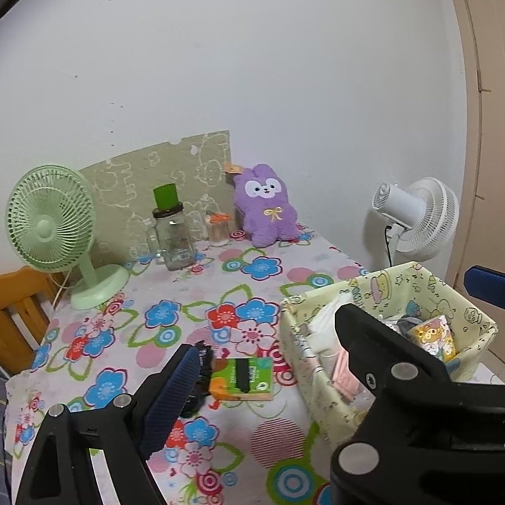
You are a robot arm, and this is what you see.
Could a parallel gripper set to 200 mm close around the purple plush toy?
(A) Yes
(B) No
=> A
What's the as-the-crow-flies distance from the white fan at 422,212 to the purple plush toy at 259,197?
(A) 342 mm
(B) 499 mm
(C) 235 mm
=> B
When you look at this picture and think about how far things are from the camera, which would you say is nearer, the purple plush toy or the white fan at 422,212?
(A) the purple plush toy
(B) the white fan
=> A
